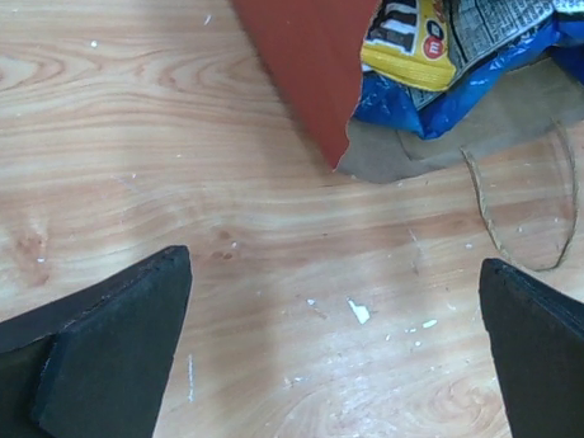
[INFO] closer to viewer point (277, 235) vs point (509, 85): point (277, 235)
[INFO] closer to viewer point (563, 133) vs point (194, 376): point (194, 376)
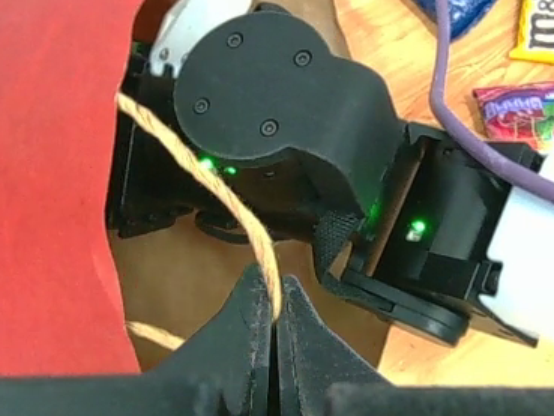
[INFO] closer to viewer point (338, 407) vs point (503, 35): point (338, 407)
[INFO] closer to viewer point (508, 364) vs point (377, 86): point (377, 86)
